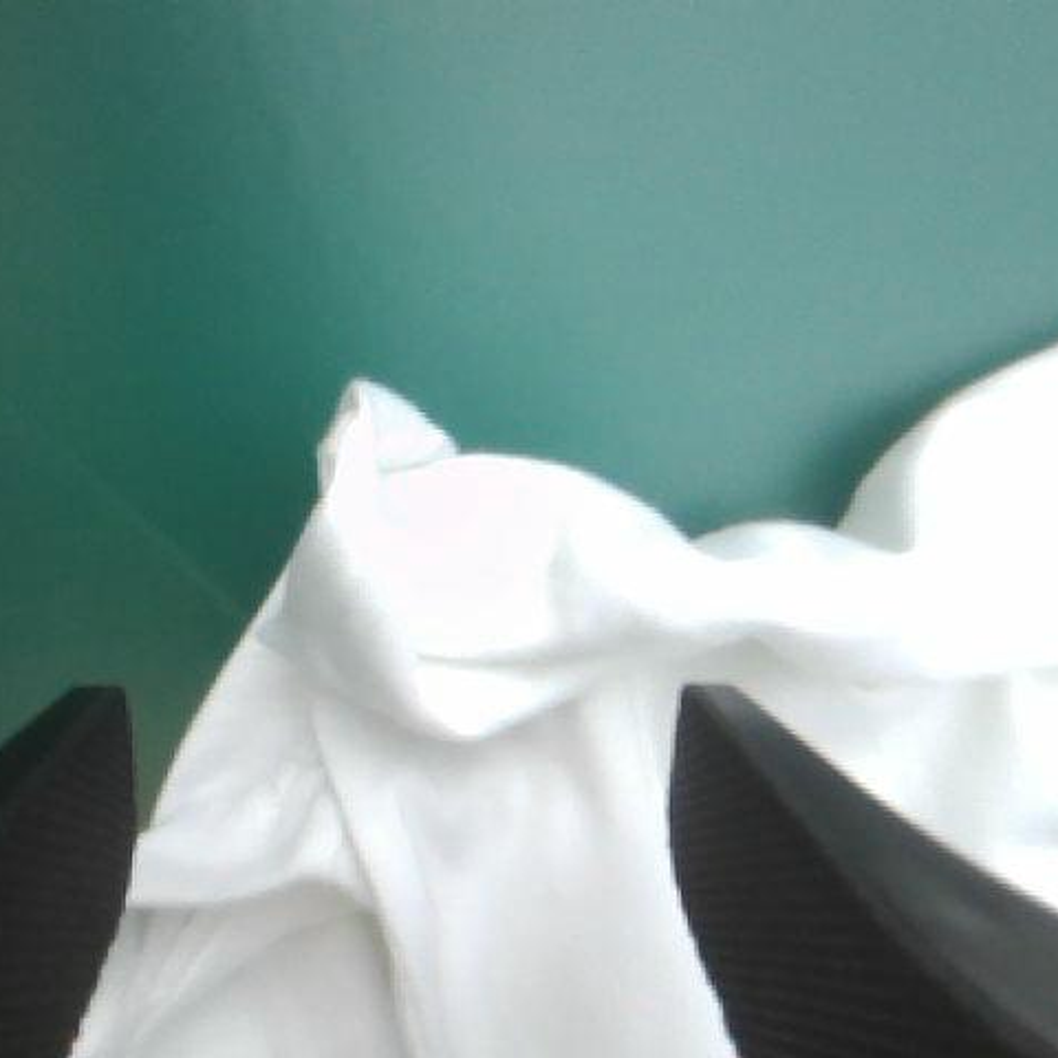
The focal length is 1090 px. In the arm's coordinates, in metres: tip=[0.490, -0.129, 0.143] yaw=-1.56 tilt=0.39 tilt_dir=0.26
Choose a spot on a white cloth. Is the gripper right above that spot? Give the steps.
White cloth: pixel (404, 843)
Spot straight below the gripper: (442, 678)
Gap right in the picture: about -0.006 m
Gap up in the picture: about -0.027 m
Picture right, in the arm's axes = (cos(yaw), sin(yaw)) = (cos(-1.56), sin(-1.56)) = (0.011, -1.000)
Picture up, in the arm's axes = (-sin(yaw), cos(yaw)) = (1.000, 0.011)
Move = gap right * picture right + gap up * picture up = -0.006 * (0.011, -1.000) + (-0.027) * (1.000, 0.011) = (-0.027, 0.006) m
Target = tip + move = (0.490, -0.129) + (-0.027, 0.006) = (0.463, -0.123) m
Distance to move = sqrt((-0.027)^2 + 0.006^2) = 0.028 m
Lined up (within 0.02 m)? 0.028 >= 0.02, so no
